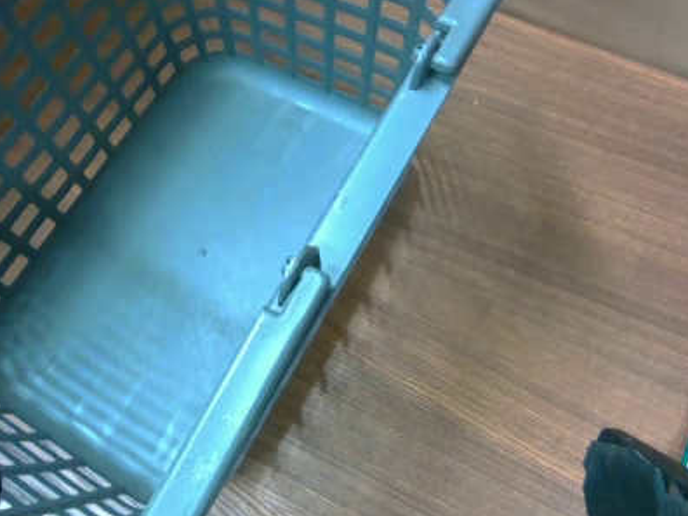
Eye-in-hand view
How far ahead of your fingertips is the basket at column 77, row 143, counting only the way the gripper faces?
=> 37.4 cm
Left or right of the gripper: the basket?
=> left
